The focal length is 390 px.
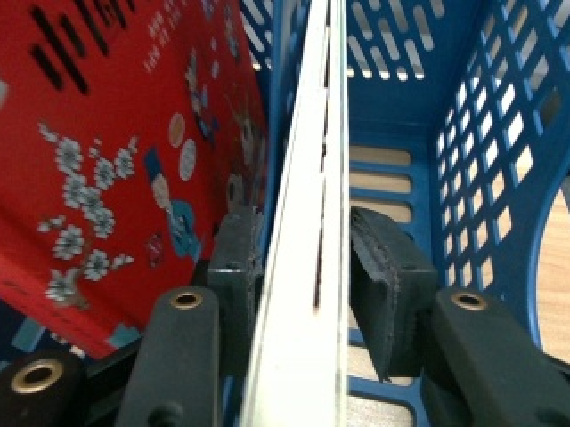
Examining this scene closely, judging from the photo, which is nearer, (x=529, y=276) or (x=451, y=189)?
(x=529, y=276)

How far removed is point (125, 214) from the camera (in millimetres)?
94

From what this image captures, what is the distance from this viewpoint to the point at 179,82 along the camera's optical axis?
0.411 feet

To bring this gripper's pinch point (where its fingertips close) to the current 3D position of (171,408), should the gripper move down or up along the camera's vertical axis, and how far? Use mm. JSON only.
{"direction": "down", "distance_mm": 18}

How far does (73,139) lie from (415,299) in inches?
2.90

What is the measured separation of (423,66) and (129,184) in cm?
20.0

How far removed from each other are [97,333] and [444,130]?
219 millimetres

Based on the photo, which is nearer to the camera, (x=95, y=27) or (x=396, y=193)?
(x=95, y=27)

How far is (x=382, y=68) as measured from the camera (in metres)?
0.239

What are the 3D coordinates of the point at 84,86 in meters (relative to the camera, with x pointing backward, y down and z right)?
(-0.079, -0.027, -0.042)

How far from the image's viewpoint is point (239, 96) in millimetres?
193

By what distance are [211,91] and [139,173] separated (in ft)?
0.215

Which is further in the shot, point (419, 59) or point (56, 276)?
point (419, 59)

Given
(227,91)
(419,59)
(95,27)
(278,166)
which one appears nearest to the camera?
(95,27)

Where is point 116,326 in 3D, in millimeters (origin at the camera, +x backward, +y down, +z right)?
(-91, 27, -40)

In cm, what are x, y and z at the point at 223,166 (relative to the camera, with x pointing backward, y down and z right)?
(-16.9, -2.1, -2.7)

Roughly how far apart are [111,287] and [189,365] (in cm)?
4.4

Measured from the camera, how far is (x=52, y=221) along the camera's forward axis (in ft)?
0.231

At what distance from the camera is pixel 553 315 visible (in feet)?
0.680

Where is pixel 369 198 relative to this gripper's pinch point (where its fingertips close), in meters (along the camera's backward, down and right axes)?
(-0.138, -0.016, 0.050)

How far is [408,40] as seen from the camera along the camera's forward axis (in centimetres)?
22.3

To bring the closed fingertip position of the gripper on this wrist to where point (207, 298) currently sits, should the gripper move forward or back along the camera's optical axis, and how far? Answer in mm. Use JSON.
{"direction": "back", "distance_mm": 44}

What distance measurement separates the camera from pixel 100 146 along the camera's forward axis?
0.085 m

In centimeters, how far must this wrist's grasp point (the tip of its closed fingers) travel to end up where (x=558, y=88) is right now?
8.8

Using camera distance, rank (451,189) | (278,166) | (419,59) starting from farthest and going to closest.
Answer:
1. (419,59)
2. (451,189)
3. (278,166)

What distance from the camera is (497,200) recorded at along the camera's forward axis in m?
0.147
